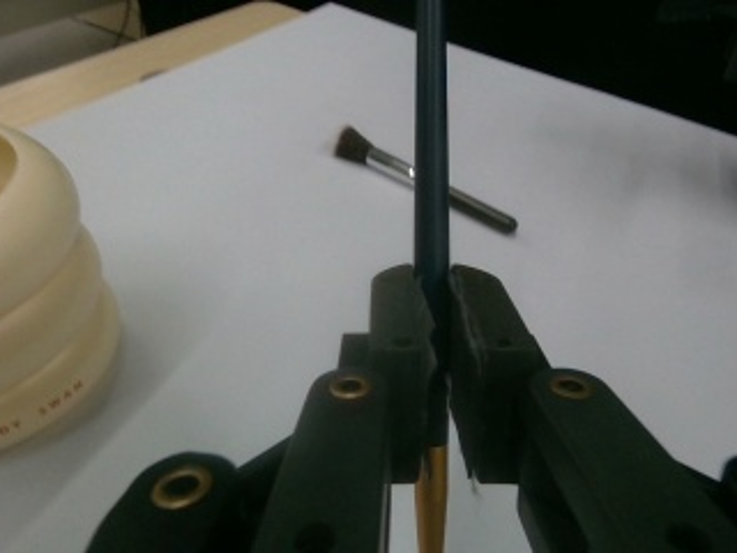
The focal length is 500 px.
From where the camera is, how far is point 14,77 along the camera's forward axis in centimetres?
159.7

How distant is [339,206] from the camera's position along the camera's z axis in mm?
332

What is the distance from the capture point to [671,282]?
32.1 centimetres

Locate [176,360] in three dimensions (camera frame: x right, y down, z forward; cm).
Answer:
(-9.0, 3.9, 23.6)

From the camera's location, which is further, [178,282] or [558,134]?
[558,134]

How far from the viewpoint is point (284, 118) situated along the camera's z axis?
404mm

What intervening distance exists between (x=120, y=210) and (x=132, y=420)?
0.144 m

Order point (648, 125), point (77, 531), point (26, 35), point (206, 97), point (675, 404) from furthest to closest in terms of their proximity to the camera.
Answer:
point (26, 35), point (648, 125), point (206, 97), point (675, 404), point (77, 531)

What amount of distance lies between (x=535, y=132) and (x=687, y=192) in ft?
0.441

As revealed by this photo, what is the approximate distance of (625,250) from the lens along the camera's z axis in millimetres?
338

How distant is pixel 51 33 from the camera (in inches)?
66.24

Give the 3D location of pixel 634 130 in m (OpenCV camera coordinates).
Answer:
(0.256, -0.141, 0.470)

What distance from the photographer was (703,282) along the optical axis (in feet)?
1.065

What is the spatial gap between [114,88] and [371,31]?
281mm

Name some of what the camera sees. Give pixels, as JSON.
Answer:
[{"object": "thin dark brush", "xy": [429, 173]}]

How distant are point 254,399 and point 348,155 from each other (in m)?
0.205

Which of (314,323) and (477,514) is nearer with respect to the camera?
(477,514)

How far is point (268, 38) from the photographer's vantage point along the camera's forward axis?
1.684 ft
